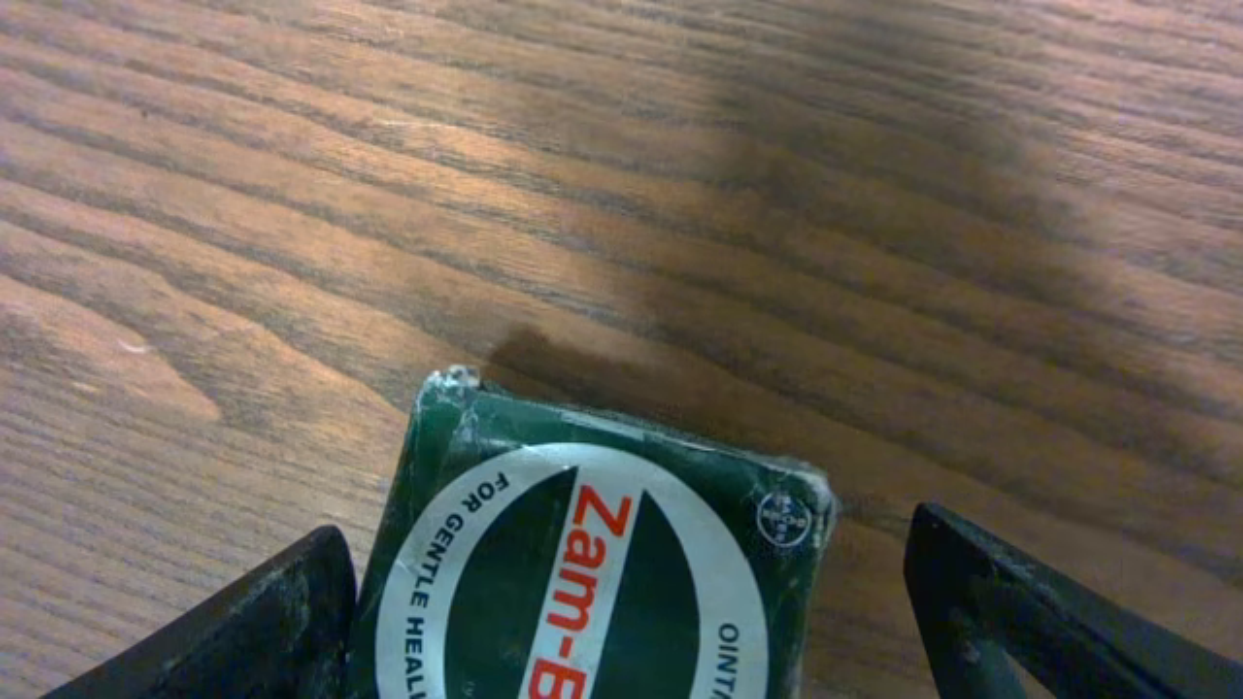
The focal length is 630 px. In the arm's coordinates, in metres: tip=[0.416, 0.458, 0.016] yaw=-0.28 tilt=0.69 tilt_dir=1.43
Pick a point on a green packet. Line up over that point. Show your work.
Green packet: pixel (603, 544)
Where the gripper would land: (614, 577)
Gap right in the image: about 0.000 m
Gap up in the image: about 0.005 m
Image right, in the arm's axes = (cos(yaw), sin(yaw)) = (cos(-0.28), sin(-0.28)) = (0.961, -0.276)
Image up, in the arm's axes = (-sin(yaw), cos(yaw)) = (0.276, 0.961)
Move = gap right * image right + gap up * image up = 0.000 * (0.961, -0.276) + 0.005 * (0.276, 0.961) = (0.001, 0.005) m
Target = tip + move = (0.416, 0.458) + (0.001, 0.005) = (0.417, 0.463) m
Distance to move = sqrt(0.001^2 + 0.005^2) = 0.005 m
Lined up to begin with (within 0.02 m)? 0.005 < 0.02, so yes
